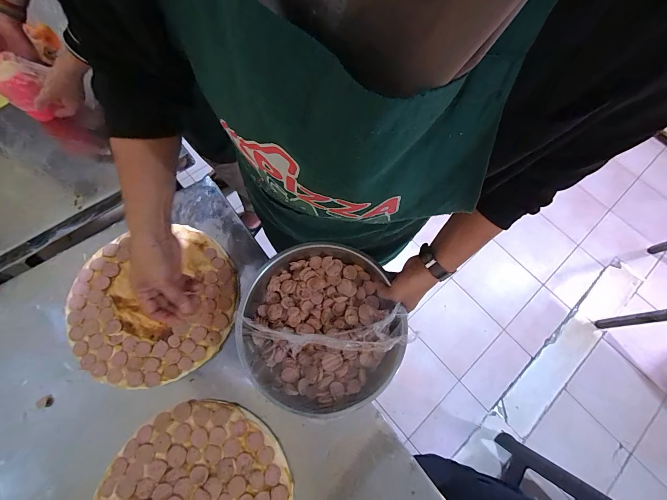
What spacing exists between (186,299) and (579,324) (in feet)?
5.471

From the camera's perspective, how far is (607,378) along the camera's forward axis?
4.409ft

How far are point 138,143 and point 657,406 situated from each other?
2016 millimetres

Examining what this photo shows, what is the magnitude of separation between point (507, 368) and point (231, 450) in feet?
4.013

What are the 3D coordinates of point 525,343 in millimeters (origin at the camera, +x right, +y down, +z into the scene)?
(850, 415, 1288)

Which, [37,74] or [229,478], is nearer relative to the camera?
[229,478]

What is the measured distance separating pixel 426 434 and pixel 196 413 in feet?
3.174

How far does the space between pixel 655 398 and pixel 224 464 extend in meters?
1.799

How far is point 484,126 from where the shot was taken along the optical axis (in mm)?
189

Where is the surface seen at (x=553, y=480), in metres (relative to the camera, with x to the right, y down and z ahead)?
(0.654, 0.684, 0.865)

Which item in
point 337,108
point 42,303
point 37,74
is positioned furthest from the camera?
point 37,74

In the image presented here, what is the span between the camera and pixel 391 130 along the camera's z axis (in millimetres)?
157

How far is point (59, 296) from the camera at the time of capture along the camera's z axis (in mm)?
531

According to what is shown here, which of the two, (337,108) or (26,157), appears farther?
(26,157)

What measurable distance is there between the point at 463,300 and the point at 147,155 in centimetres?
136.8

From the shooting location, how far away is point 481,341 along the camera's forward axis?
1.293 meters

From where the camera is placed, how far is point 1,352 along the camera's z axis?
0.490m

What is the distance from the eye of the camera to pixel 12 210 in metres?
0.587

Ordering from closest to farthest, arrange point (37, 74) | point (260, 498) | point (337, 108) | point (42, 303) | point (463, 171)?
point (337, 108), point (463, 171), point (260, 498), point (42, 303), point (37, 74)

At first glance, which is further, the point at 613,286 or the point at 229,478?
the point at 613,286

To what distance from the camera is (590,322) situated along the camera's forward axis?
4.418 feet

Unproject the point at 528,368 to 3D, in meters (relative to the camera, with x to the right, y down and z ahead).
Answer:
(0.838, 0.509, 1.254)

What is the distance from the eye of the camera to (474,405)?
3.885 ft
